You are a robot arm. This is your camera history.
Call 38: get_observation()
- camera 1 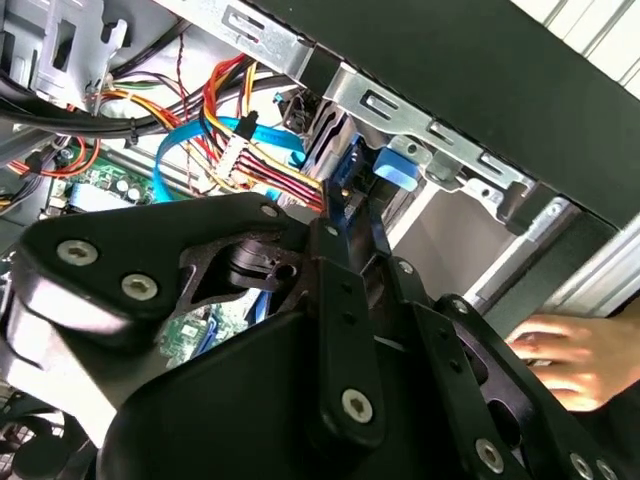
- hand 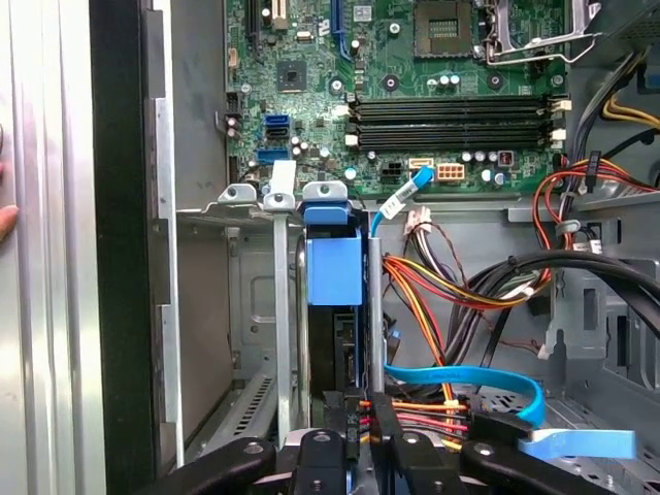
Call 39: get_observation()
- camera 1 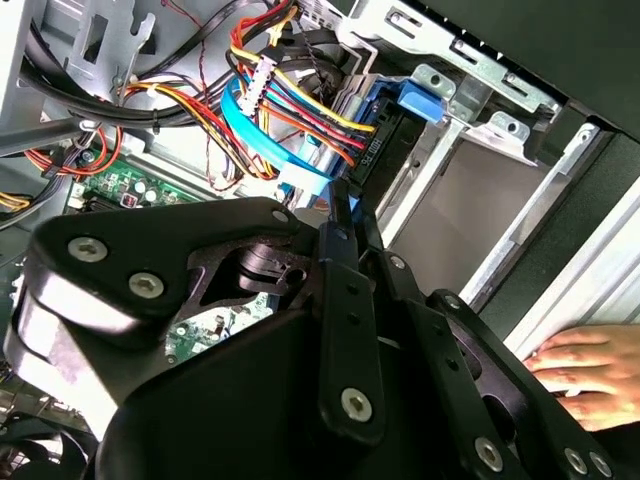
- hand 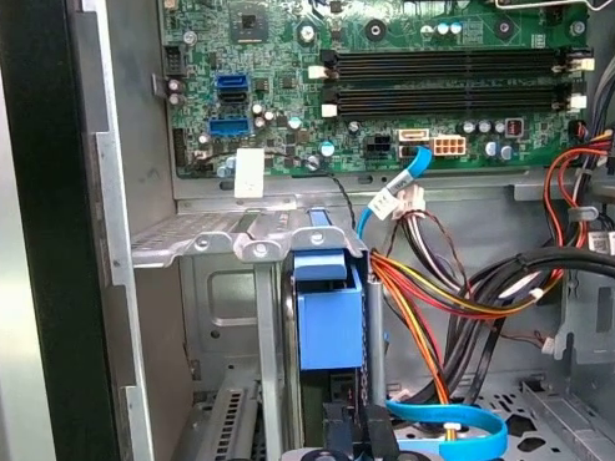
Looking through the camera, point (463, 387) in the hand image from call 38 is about 29.8 cm away.
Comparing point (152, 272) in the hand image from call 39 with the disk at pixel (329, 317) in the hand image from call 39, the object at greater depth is point (152, 272) in the hand image from call 39.
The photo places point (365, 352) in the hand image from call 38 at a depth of 17.0 cm.
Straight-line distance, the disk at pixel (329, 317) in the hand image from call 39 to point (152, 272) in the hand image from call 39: 12.7 cm.
